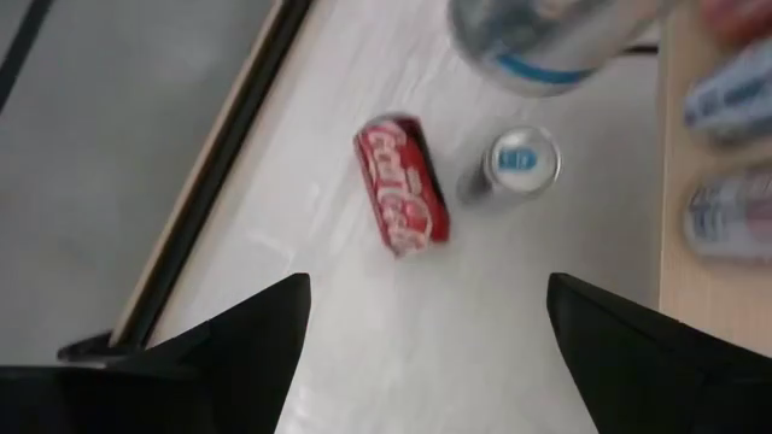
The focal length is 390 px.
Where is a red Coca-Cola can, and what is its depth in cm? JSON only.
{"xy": [390, 142], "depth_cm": 33.2}
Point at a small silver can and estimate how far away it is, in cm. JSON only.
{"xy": [515, 170], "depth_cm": 25.9}
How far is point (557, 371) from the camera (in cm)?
38.2
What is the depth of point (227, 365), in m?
0.065
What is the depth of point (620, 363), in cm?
7.6
